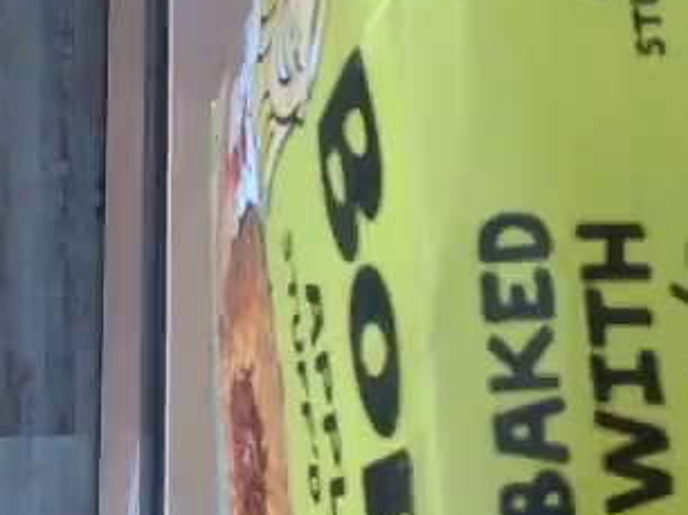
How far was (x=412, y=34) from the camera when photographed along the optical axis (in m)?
0.126

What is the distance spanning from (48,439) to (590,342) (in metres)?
0.883

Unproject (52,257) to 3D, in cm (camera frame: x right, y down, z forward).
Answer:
(-21.6, 0.0, 99.8)

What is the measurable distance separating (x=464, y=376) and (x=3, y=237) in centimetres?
90.9

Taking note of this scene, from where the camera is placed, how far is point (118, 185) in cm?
94.5

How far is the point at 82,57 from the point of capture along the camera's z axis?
3.403 ft

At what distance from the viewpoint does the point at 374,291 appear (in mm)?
139

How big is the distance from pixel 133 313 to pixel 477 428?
818 mm

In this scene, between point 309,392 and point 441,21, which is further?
point 309,392

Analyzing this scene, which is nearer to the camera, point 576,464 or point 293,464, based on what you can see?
point 576,464

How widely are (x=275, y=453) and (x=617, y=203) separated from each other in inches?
3.29

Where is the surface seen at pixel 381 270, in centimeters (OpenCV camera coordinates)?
(0.4, 0.1, 13.5)

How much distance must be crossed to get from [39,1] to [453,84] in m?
0.964

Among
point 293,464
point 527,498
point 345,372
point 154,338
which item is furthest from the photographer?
point 154,338

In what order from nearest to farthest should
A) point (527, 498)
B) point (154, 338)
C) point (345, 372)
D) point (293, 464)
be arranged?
1. point (527, 498)
2. point (345, 372)
3. point (293, 464)
4. point (154, 338)

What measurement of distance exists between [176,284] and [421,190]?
6.30 inches

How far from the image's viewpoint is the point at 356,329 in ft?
0.483

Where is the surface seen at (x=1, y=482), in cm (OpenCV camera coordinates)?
(-24.1, 15.8, 95.5)

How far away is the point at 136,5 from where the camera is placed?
0.973 m

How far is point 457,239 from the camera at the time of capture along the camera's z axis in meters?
0.125

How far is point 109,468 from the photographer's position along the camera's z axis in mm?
903

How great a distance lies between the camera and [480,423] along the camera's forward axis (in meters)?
0.123
